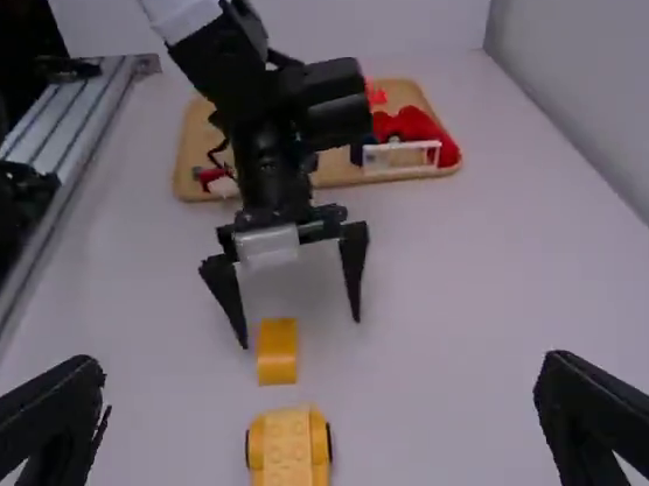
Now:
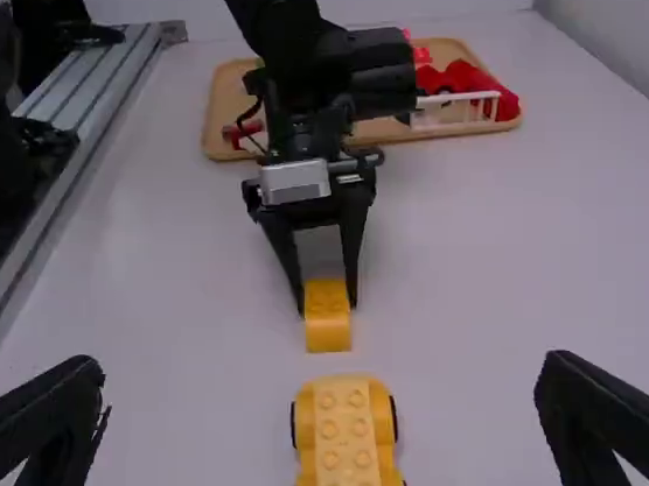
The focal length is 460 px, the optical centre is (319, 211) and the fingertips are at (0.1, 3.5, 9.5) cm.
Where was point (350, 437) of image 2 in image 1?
[292, 461]
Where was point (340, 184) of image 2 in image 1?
[305, 232]
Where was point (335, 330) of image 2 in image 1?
[283, 365]
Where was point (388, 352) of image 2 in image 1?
[329, 384]
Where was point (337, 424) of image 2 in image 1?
[282, 450]
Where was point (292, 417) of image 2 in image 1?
[246, 443]
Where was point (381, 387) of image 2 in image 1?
[319, 417]
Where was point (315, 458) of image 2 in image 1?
[263, 478]
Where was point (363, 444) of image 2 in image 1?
[302, 467]
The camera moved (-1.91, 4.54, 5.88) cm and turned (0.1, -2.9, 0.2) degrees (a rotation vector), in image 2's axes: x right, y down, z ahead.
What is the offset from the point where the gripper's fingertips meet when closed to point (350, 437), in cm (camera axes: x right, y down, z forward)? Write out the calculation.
In image 1: (292, 461)
Lens distortion: small
Corrected for the turn = (292, 461) rotated by (-0.1, 2.9, -0.2) degrees = (316, 462)
Shift in x = 316 - 350 = -34 px
Pixels from centre = 316 - 319 = -3 px
Depth = (focal length * move right - pixels from centre * move ahead) / shift = (460 * (-1.91) - (-3) * 5.88) / (-34) = (-878.6 - (-17.64)) / (-34) = -860.96 / (-34) = 25.3 cm
Right of the camera ≈ 1.8 cm
Down from the camera ≈ 12.6 cm
From the fingertips = (right, down, depth) - fingertips = (1.8, 12.6, 25.3) - (0.1, 3.5, 9.5) = (1.7, 9.1, 15.8) cm
Between the fingers? no
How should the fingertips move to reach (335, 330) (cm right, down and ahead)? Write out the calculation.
In image 1: (283, 365)
Lens distortion: small
Corrected for the turn = (283, 365) rotated by (-0.1, 2.9, -0.2) degrees = (307, 366)
Shift in y = 366 - 330 = 36 px
Pixels from centre = 366 - 211 = 155 px
Depth = (focal length * move down - pixels from centre * move ahead) / shift = (460 * 4.54 - 155 * 5.88) / 36 = (2088.4 - 911.4) / 36 = 1177 / 36 = 32.7 cm
Right of the camera = (x - centre x) * depth / focal length = (335 - 319) * 32.7 / 460 = 1.1 cm
Down from the camera = (y - centre y) * depth / focal length = (330 - 211) * 32.7 / 460 = 8.5 cm
From the fingertips = (right, down, depth) - fingertips = (1.1, 8.5, 32.7) - (0.1, 3.5, 9.5) = (1.0, 5.0, 23.2) cm
Between the fingers? no
